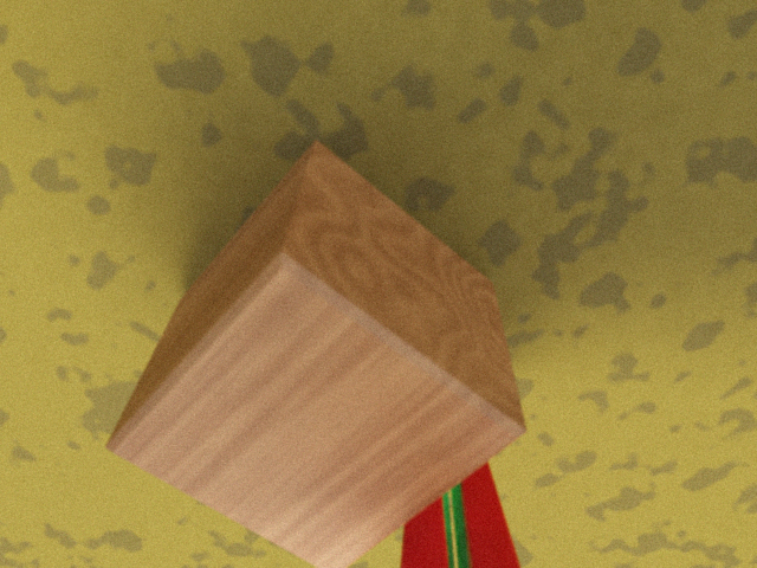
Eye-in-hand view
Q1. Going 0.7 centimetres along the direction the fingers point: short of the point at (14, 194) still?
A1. yes

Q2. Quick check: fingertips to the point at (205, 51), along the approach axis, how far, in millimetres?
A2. 17

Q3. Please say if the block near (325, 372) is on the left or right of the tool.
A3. left

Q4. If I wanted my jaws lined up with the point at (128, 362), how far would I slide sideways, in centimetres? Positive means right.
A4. -6.3

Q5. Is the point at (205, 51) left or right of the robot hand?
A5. left

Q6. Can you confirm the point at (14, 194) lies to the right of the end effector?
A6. no

